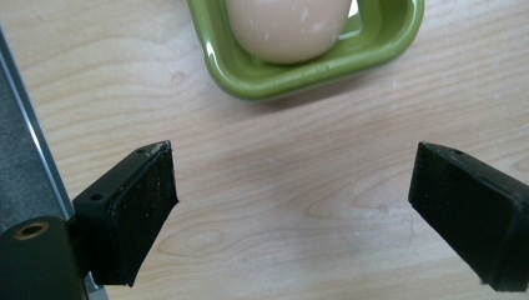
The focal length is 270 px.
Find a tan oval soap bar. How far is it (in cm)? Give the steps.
Location: (287, 30)
Opposite edges: (233, 31), (341, 31)
Apparent span = 341 - 233 = 108 px
Real span: about 4.7 cm
Distance from the camera = focal length * real span / apparent span = 270 * 4.7 / 108 = 11.8 cm
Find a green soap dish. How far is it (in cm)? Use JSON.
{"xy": [300, 76], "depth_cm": 11.5}
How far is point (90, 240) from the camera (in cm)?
6.4
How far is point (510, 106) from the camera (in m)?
0.14
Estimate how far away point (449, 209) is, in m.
0.08
